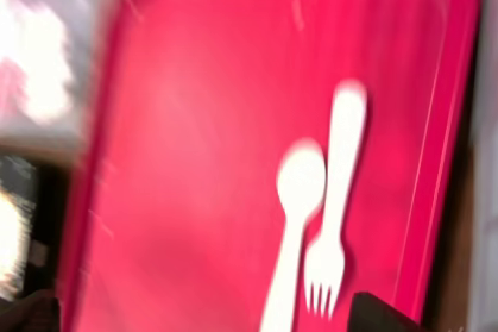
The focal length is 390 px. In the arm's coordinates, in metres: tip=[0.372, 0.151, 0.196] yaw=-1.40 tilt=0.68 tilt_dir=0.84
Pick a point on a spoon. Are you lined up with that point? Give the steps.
Spoon: at (289, 246)
Where the gripper would land, going straight down: (331, 241)
Offset right in the picture ~ -0.030 m
Offset up in the picture ~ -0.006 m
Picture right, in the arm's axes = (cos(yaw), sin(yaw)) = (cos(-1.40), sin(-1.40)) = (0.170, -0.985)
Picture up, in the arm's axes = (-sin(yaw), cos(yaw)) = (0.985, 0.170)
Move = offset right * picture right + offset up * picture up = -0.030 * (0.170, -0.985) + (-0.006) * (0.985, 0.170) = (-0.011, 0.029) m
Target = tip + move = (0.372, 0.151) + (-0.011, 0.029) = (0.361, 0.180) m
Length of the move = sqrt((-0.011)**2 + 0.029**2) = 0.031 m
Lined up (within 0.02 m)? 0.031 >= 0.02, so no
